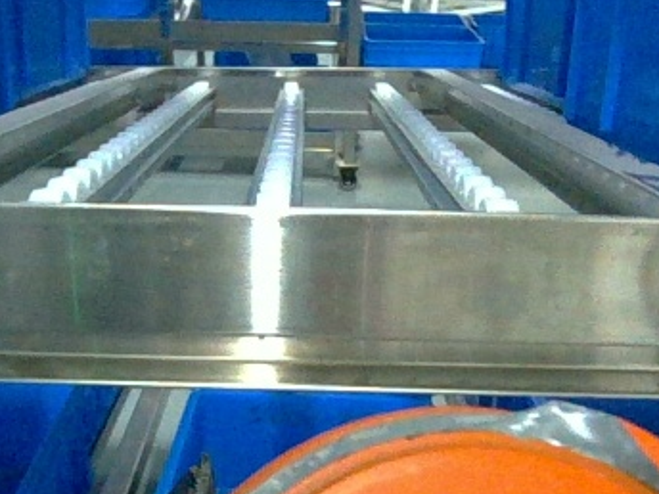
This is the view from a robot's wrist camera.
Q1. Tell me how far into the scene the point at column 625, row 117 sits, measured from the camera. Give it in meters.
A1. 0.70 meters

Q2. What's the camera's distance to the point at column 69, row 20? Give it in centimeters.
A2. 113 centimeters

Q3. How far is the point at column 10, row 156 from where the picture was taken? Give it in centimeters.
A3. 56 centimeters

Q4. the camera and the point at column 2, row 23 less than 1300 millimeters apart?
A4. yes

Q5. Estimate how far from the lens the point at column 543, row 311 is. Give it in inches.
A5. 16 inches

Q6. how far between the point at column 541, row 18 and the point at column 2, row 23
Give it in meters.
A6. 0.67 meters

